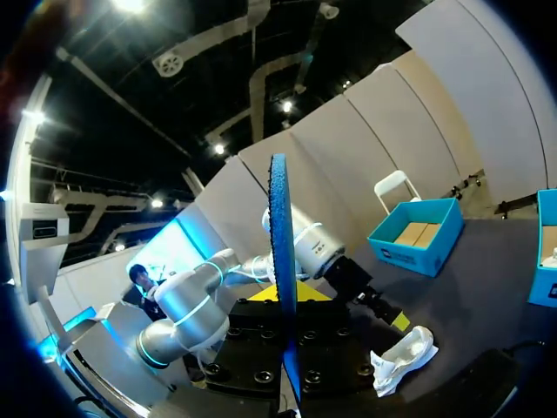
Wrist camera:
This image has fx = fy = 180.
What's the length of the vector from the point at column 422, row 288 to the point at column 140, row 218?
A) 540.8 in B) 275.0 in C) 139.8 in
B)
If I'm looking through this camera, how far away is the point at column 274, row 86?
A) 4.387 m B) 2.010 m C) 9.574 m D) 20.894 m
A)
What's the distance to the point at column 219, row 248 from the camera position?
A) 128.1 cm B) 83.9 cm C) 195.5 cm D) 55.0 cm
C)
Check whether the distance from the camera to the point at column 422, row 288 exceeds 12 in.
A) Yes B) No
A)
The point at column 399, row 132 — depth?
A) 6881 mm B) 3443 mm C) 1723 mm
C)
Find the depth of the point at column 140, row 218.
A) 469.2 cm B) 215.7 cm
A)
